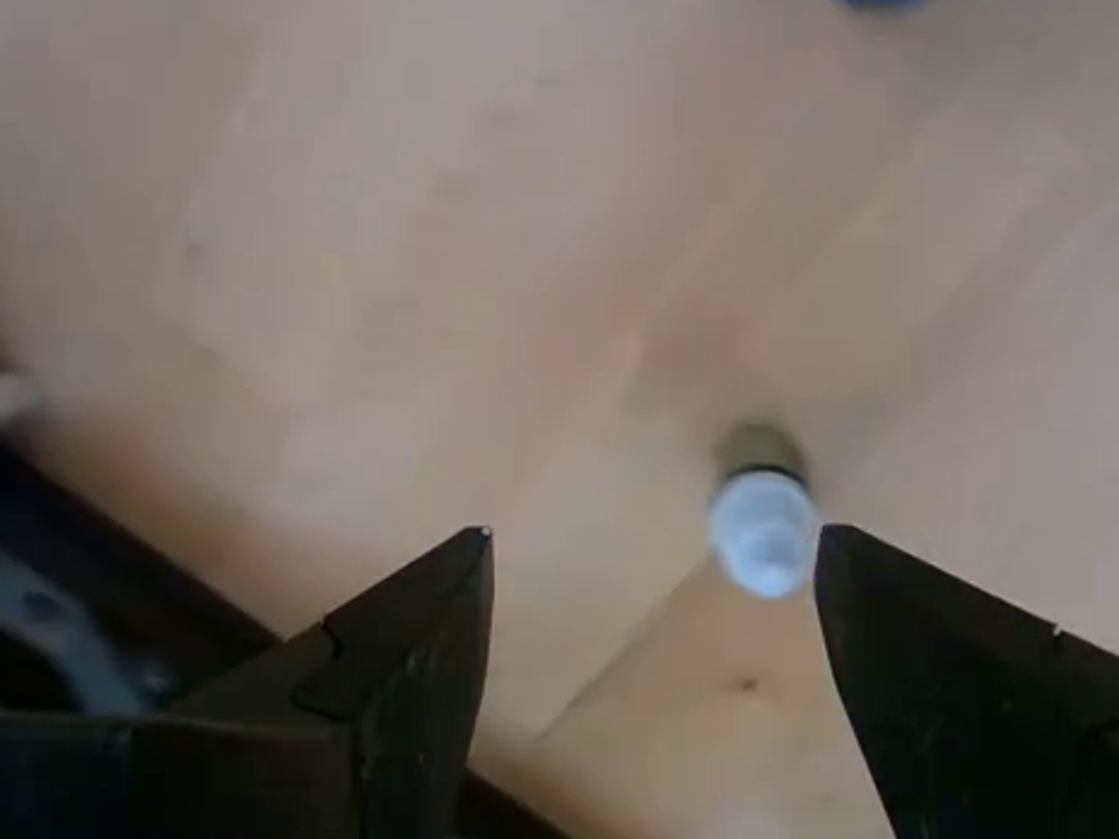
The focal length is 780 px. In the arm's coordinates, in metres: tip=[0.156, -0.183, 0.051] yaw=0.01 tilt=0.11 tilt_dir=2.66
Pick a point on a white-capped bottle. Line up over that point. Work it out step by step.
White-capped bottle: at (763, 519)
Going straight down, the gripper lands at: (635, 423)
Error right in the picture ≈ 0.023 m
Error up in the picture ≈ -0.004 m
Picture right, in the arm's axes = (cos(yaw), sin(yaw)) = (cos(0.01), sin(0.01)) = (1.000, 0.010)
Picture up, in the arm's axes = (-sin(yaw), cos(yaw)) = (-0.010, 1.000)
Move = error right × picture right + error up × picture up = 0.023 × (1.000, 0.010) + (-0.004) × (-0.010, 1.000) = (0.023, -0.004) m
Goal = tip + move = (0.156, -0.183) + (0.023, -0.004) = (0.179, -0.187) m
Distance to move = √(0.023² + (-0.004)²) = 0.023 m
Already lined up (within 0.02 m)? 0.023 ≥ 0.02, so no
